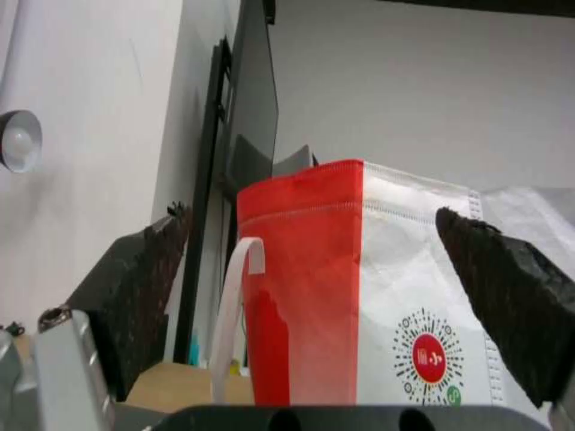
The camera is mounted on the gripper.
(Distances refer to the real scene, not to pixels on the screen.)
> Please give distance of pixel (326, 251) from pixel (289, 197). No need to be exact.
5 centimetres
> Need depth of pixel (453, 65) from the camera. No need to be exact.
303 centimetres
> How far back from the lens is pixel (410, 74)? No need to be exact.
299 centimetres
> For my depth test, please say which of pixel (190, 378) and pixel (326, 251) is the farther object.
pixel (190, 378)
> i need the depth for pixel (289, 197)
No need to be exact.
24 centimetres
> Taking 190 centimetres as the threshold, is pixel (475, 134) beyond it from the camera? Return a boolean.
true
